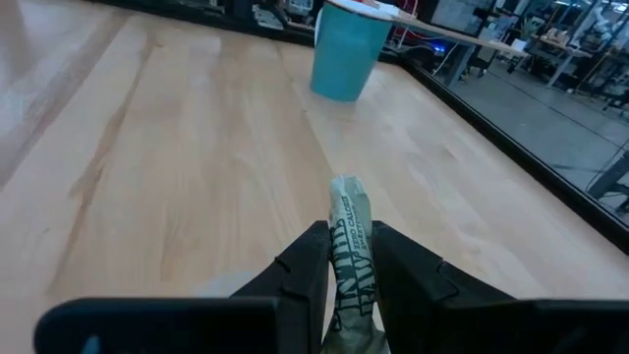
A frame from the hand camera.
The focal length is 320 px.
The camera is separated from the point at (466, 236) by two hundred seventy-nine millimetres.
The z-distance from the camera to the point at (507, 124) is three thousand two hundred fifty-six millimetres.
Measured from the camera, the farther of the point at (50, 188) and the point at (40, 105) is the point at (40, 105).
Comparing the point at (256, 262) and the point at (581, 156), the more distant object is the point at (581, 156).
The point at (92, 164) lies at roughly two hundred twenty-seven millimetres from the camera.
